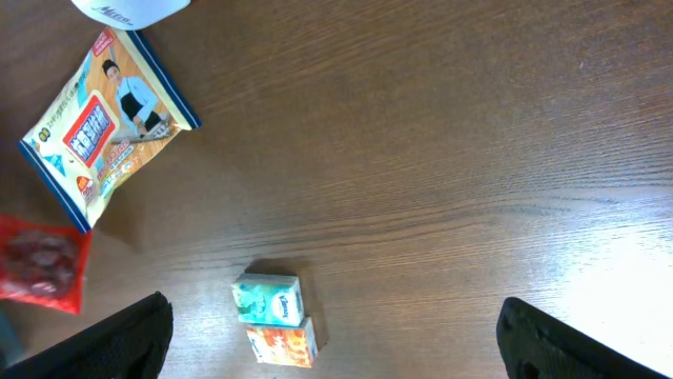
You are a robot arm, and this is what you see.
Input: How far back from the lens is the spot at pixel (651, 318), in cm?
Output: roughly 29.5 centimeters
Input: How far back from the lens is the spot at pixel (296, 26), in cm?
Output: roughly 31.0 centimeters
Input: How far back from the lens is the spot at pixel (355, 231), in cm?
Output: roughly 35.0 centimeters
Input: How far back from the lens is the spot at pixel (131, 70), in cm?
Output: roughly 33.8 centimeters
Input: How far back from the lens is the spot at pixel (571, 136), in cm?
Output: roughly 27.4 centimeters
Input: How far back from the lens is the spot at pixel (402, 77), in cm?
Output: roughly 29.7 centimeters
